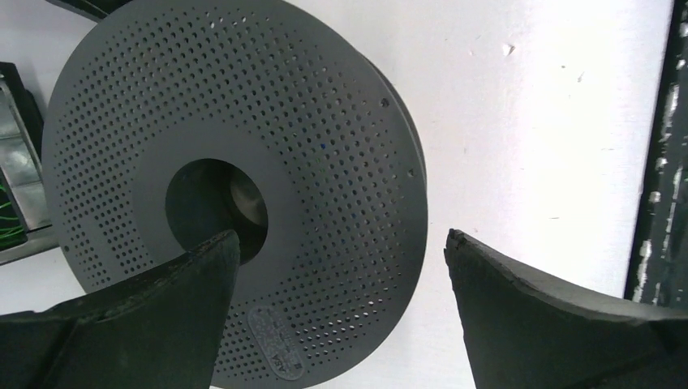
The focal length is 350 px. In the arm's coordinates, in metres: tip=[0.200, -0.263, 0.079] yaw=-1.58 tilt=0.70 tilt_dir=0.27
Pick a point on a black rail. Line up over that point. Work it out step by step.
Black rail: pixel (661, 162)
Spot straight below the gripper: (344, 234)
Gap right in the image ~ 0.153 m
Gap up in the image ~ 0.027 m
Image right, in the arm's axes = (cos(yaw), sin(yaw)) = (cos(-1.58), sin(-1.58)) = (-0.009, -1.000)
Image up, in the arm's axes = (-sin(yaw), cos(yaw)) = (1.000, -0.009)
Move = gap right * image right + gap up * image up = 0.153 * (-0.009, -1.000) + 0.027 * (1.000, -0.009) = (0.026, -0.153) m
Goal = tip + move = (0.200, -0.263) + (0.026, -0.153) = (0.226, -0.416) m
Distance to move = sqrt(0.026**2 + (-0.153)**2) = 0.155 m
Already lined up (within 0.02 m)? 0.155 >= 0.02, so no
